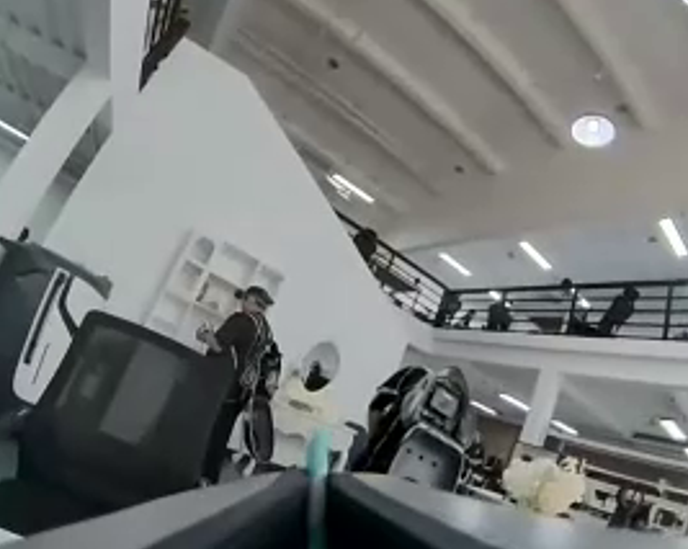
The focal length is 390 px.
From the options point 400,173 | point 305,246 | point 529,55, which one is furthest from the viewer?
point 400,173

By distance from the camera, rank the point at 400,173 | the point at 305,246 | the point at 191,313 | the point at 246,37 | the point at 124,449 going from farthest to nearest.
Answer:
1. the point at 400,173
2. the point at 246,37
3. the point at 305,246
4. the point at 191,313
5. the point at 124,449

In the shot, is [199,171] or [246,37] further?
[246,37]

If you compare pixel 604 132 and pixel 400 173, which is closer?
pixel 604 132

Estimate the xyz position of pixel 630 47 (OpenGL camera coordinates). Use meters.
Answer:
(4.208, 3.289, -4.574)

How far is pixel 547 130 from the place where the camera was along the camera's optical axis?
666.8 centimetres

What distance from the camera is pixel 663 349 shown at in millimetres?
4111

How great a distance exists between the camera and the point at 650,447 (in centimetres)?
808.7

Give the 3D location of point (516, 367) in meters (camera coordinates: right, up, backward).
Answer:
(2.745, -1.460, -5.866)

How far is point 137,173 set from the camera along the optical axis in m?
3.478

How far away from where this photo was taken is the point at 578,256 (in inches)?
331.43

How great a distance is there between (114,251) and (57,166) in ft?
3.533

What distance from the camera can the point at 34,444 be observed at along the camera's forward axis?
2.689 feet

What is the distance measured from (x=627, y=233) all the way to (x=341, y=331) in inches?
251.96

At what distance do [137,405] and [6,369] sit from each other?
1551 millimetres

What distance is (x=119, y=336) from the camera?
3.502 feet

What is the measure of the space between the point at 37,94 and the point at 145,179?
239.8 centimetres

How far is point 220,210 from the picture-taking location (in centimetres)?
386.2

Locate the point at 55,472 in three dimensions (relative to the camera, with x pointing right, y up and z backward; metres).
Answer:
(-0.783, -0.548, -0.837)

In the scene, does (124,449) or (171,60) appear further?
(171,60)

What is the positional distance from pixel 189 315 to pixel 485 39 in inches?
234.68

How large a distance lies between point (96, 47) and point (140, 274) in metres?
2.012

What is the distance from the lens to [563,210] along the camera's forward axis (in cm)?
693.7
